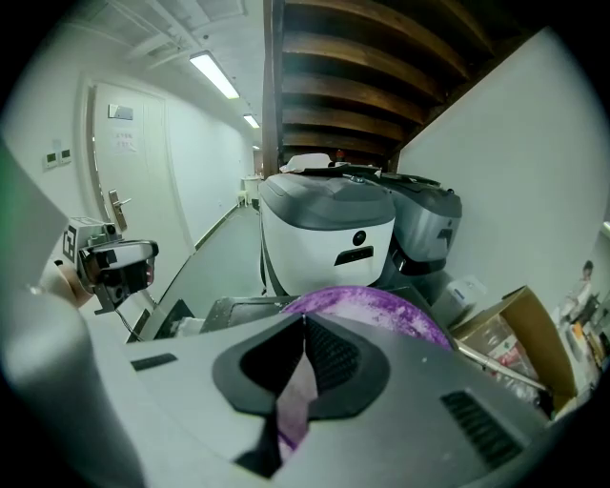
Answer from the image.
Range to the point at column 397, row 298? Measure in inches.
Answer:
5.0 inches.
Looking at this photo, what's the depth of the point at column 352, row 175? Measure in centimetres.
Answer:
40.8 centimetres.
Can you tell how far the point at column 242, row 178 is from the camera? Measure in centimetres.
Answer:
377.6 centimetres.
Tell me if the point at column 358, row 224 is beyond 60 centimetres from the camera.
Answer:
No.
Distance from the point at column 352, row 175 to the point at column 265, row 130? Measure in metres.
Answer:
1.219 metres.
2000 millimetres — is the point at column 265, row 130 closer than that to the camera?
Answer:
Yes.
